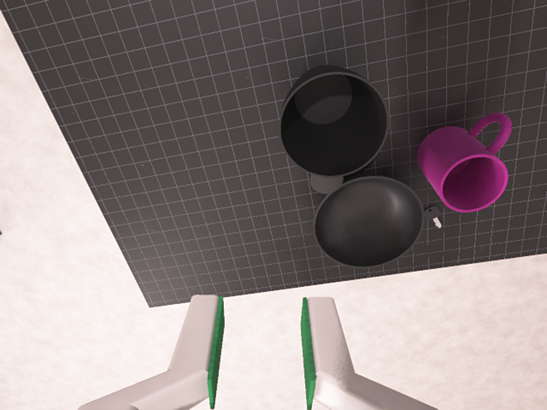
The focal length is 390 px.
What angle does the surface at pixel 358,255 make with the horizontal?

62 degrees

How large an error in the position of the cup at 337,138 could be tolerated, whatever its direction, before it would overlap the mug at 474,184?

8.7 centimeters

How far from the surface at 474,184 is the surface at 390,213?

10.9 centimeters

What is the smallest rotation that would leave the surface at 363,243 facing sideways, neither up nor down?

48 degrees

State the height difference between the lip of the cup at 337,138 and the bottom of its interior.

10.5 centimeters

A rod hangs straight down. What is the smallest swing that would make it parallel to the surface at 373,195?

89 degrees

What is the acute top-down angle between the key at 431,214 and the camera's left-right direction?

55 degrees

